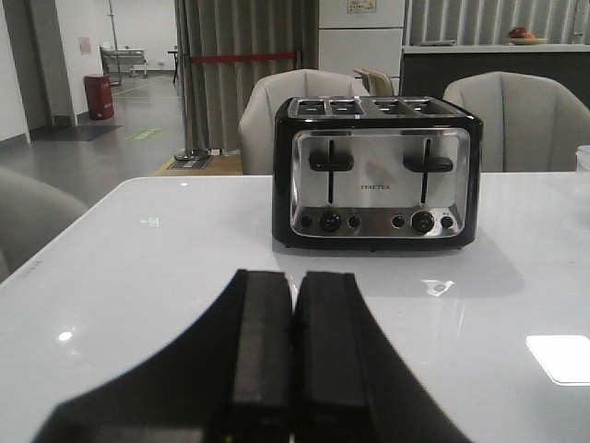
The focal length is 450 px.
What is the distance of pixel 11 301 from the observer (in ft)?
1.620

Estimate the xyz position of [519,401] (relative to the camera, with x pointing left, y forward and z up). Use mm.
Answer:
(-172, 350, -154)

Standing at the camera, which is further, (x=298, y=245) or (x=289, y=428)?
(x=298, y=245)

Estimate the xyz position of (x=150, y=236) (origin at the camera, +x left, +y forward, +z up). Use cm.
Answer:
(20.8, 65.0, -5.1)

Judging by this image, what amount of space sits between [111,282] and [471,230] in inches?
17.53

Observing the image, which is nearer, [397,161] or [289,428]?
[289,428]

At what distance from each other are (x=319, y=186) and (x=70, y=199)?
0.442 metres

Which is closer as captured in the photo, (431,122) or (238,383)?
(238,383)

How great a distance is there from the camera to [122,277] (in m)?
0.541

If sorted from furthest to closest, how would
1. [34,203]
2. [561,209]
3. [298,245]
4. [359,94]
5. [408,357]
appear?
[359,94] → [561,209] → [34,203] → [298,245] → [408,357]

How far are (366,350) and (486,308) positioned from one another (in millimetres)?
433

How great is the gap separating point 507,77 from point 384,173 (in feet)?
3.552

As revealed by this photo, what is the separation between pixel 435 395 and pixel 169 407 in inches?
13.54

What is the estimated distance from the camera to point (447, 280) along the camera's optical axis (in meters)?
0.526

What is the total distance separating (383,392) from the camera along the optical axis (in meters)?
0.074

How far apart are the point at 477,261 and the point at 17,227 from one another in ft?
2.049

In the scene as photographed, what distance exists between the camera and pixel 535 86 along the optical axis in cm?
139.4

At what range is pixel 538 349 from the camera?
40.7cm

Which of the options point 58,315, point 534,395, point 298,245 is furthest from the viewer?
point 298,245

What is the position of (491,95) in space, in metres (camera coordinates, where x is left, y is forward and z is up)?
(-0.608, 1.411, 0.326)

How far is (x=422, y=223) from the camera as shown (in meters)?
0.570

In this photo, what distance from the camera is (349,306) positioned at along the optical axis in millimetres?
100

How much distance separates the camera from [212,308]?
9.6 centimetres
